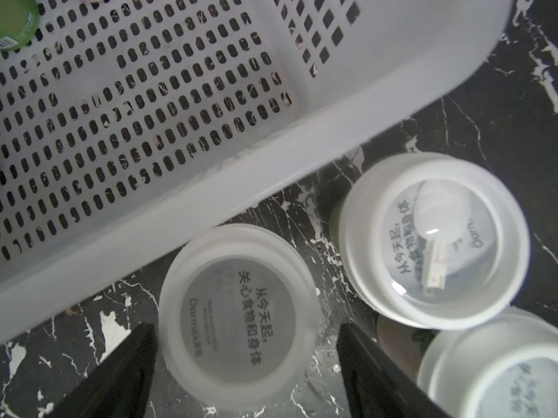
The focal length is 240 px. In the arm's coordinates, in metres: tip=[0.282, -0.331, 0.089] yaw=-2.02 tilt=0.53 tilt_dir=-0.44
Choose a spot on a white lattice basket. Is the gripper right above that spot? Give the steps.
White lattice basket: at (175, 99)
Spot straight below the gripper: (250, 282)
Gap right in the picture ~ -0.053 m
Gap up in the picture ~ 0.123 m
Picture right, in the arm's axes = (cos(yaw), sin(yaw)) = (cos(-2.02), sin(-2.02)) = (-0.434, -0.901)
Picture up, in the arm's axes = (-sin(yaw), cos(yaw)) = (0.901, -0.434)
Move = gap right * picture right + gap up * picture up = -0.053 * (-0.434, -0.901) + 0.123 * (0.901, -0.434) = (0.134, -0.006) m
Goal = tip + move = (0.282, -0.331) + (0.134, -0.006) = (0.416, -0.337) m
Distance to move = sqrt(0.134**2 + (-0.006)**2) = 0.134 m
Lined up (within 0.02 m)? 0.134 >= 0.02, so no
